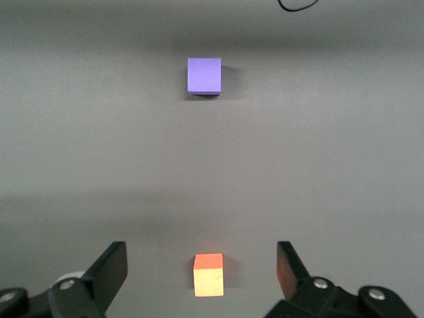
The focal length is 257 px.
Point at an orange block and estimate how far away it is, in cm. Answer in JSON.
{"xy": [209, 273], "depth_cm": 53.2}
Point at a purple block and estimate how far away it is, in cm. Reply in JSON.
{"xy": [204, 74], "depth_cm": 46.5}
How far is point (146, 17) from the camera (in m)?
0.50
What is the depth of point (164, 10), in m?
0.50
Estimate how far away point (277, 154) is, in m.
0.54
